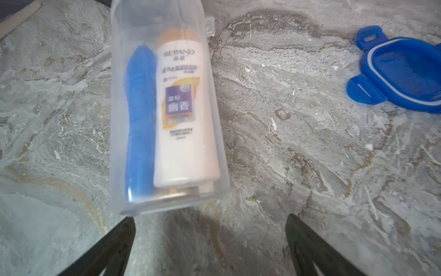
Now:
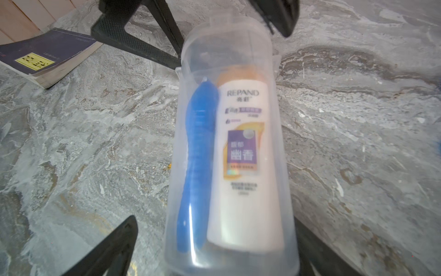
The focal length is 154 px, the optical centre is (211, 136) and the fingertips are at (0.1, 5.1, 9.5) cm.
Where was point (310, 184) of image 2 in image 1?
[252, 124]
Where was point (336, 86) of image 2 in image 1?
[276, 44]
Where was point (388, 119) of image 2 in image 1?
[313, 68]
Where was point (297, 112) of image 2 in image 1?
[244, 67]
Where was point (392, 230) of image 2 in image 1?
[308, 148]
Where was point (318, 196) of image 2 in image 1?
[257, 132]
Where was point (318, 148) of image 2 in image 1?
[259, 95]
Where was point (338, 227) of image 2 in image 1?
[271, 152]
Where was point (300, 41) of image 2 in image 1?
[248, 5]
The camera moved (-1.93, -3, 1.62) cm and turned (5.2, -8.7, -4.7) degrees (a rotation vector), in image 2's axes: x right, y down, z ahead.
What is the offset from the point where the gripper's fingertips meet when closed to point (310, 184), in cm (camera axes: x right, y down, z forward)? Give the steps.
In image 1: (252, 124)
Lens distortion: small, but non-square pixels can throw off triangulation
Estimated depth ~ 12.5 cm
Right of the camera ~ 8.1 cm
Down from the camera ~ 3.7 cm
Offset = (right, down, depth) - fingertips = (8.1, 3.7, 12.5) - (0.1, 5.1, 9.5) = (8.0, -1.4, 3.0) cm
Between the fingers? no
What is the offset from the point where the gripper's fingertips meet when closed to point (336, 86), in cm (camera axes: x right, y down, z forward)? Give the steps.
In image 1: (276, 44)
Lens distortion: small
With the camera's turn undone = (276, 44) rotated by (-5.2, 8.7, 4.7) degrees = (309, 62)
Parallax in x = 309 - 336 = -27 px
Pixels from centre = 309 - 211 = 98 px
Depth = (focal length * move right - pixels from centre * move ahead) / parallax = (154 * (-1.93) - 98 * 1.62) / (-27) = (-297.22 - 158.76) / (-27) = -455.98 / (-27) = 16.9 cm
Right of the camera ~ 13.8 cm
Down from the camera ~ -5.1 cm
Offset = (right, down, depth) - fingertips = (13.8, -5.1, 16.9) - (0.1, 5.1, 9.5) = (13.7, -10.2, 7.4) cm
Between the fingers? no
